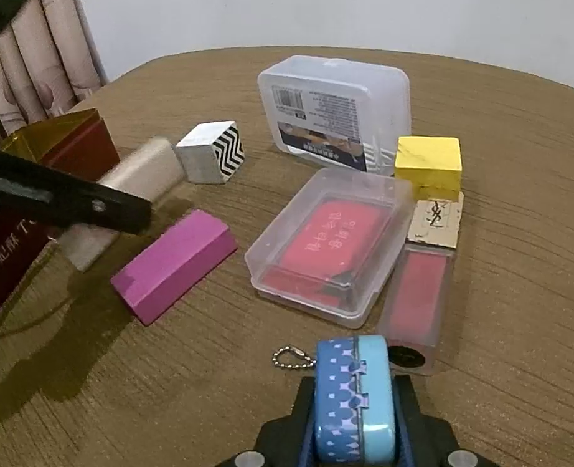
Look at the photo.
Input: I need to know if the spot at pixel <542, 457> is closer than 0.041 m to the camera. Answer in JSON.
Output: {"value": false}
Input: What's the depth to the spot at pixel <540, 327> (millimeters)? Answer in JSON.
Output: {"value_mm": 130}
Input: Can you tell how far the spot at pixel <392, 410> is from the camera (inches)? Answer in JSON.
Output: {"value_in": 3.7}
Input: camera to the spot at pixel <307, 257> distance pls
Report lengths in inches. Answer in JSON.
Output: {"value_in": 6.3}
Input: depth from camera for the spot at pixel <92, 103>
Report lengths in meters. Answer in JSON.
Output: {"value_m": 0.543}
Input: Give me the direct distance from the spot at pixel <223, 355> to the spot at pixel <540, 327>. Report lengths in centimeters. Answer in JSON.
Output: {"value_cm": 13.9}
